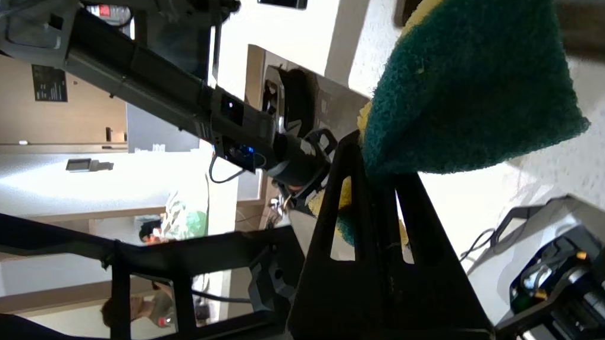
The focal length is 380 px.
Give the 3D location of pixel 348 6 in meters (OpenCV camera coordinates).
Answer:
(0.073, -0.255, 0.587)

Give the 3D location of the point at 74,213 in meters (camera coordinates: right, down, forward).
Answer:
(-1.888, 0.361, 3.348)

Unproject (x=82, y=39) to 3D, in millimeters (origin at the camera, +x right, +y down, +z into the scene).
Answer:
(-243, -146, 441)

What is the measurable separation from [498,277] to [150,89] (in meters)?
1.00

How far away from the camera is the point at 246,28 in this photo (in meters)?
1.14

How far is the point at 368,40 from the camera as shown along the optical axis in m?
0.54

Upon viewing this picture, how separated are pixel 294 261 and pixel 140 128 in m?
1.63

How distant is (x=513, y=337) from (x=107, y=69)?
37.75 inches

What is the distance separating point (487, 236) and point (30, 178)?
339.6cm

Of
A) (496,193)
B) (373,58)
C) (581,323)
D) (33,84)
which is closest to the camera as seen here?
(373,58)

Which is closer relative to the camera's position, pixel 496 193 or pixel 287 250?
pixel 287 250

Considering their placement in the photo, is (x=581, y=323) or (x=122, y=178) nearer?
(x=581, y=323)

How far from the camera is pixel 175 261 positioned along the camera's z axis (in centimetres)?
31.2

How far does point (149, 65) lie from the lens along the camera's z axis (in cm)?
49.5

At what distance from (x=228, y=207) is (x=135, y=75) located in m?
1.12

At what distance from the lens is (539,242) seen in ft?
3.08

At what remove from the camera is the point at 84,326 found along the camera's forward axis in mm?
3399

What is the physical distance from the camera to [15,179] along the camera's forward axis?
10.309 feet

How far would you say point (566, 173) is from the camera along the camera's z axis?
28.7 centimetres

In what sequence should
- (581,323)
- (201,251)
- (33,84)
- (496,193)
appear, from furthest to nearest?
(33,84) → (496,193) → (581,323) → (201,251)

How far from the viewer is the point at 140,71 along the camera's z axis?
487 mm

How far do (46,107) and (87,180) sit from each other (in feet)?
2.12

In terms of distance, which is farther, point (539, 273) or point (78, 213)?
point (78, 213)
